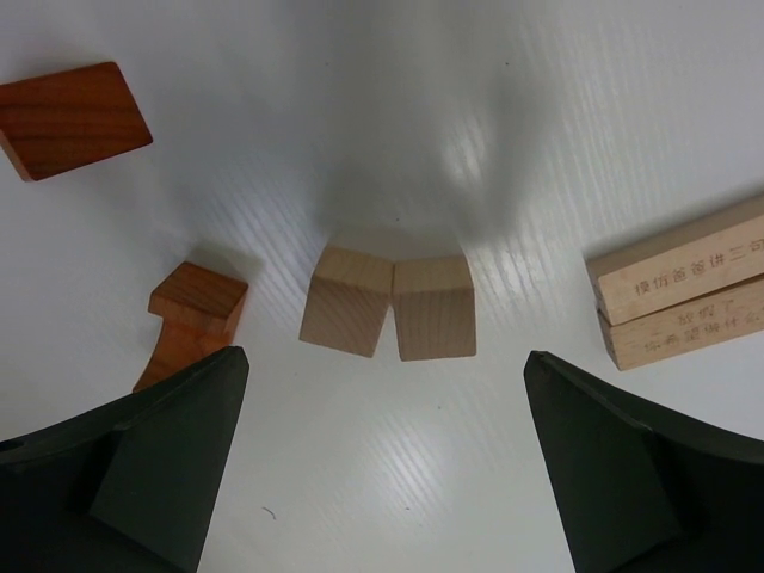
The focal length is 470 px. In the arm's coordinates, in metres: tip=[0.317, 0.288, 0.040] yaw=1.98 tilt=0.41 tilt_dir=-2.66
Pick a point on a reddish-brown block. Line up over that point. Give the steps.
Reddish-brown block: pixel (72, 119)
Going straight down, the gripper lands at: (384, 318)
Gap right in the picture ≈ -0.108 m
Gap up in the picture ≈ 0.068 m
Picture right, in the arm's axes = (cos(yaw), sin(yaw)) = (cos(1.98), sin(1.98)) = (-0.398, 0.917)
Picture up, in the arm's axes = (-sin(yaw), cos(yaw)) = (-0.917, -0.398)
Move = gap right × picture right + gap up × picture up = -0.108 × (-0.398, 0.917) + 0.068 × (-0.917, -0.398) = (-0.019, -0.126) m
Target = tip + move = (0.317, 0.288) + (-0.019, -0.126) = (0.298, 0.162) m
Distance to move = √((-0.019)² + (-0.126)²) = 0.127 m
Already lined up (within 0.02 m)? 0.127 ≥ 0.02, so no
